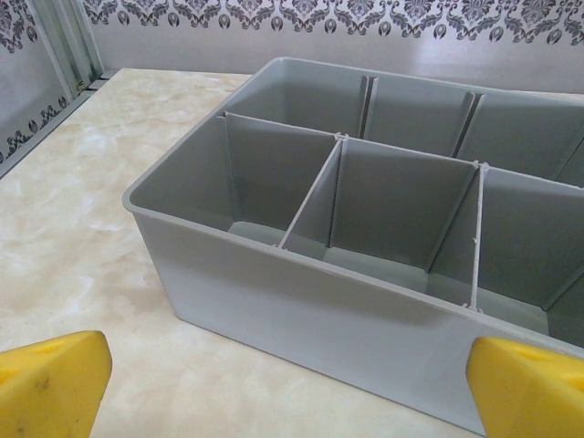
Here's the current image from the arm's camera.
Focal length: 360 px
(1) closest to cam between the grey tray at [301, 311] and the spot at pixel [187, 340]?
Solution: the grey tray at [301, 311]
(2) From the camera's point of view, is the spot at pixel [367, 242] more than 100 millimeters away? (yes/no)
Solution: yes
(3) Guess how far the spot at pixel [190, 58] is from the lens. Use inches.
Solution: about 17.2 inches
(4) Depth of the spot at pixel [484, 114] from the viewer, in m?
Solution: about 0.200 meters
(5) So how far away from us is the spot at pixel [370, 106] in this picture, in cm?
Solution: about 22.0 centimeters
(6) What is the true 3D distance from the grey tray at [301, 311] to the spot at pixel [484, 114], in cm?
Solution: about 15.5 centimeters
